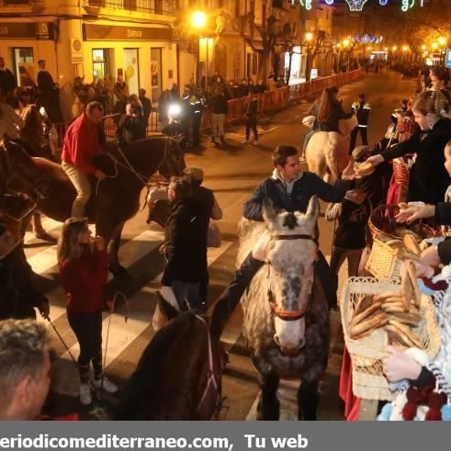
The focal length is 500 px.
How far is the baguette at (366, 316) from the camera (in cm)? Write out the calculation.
Endpoints: (350, 321), (376, 321)
True span ≈ 21.1 cm
Span in pixels = 376 - 350 = 26 px
Depth = focal length · true span / span in pixels = 500 · 21.1 / 26 = 405.8 cm
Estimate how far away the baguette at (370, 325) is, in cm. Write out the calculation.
Endpoints: (349, 330), (387, 323)
True span ≈ 29.8 cm
Span in pixels = √((387 - 349)² + (330 - 323)²) = 39 px
Depth = focal length · true span / span in pixels = 500 · 29.8 / 39 = 382.1 cm
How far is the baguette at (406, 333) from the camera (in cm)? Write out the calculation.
Endpoints: (388, 321), (423, 348)
True span ≈ 33.5 cm
Span in pixels = √((423 - 388)² + (348 - 321)²) = 44 px
Depth = focal length · true span / span in pixels = 500 · 33.5 / 44 = 380.7 cm
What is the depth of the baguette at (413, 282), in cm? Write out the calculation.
Endpoints: (409, 260), (415, 305)
True span ≈ 34.1 cm
Span in pixels = √((415 - 409)² + (305 - 260)²) = 45 px
Depth = focal length · true span / span in pixels = 500 · 34.1 / 45 = 378.9 cm
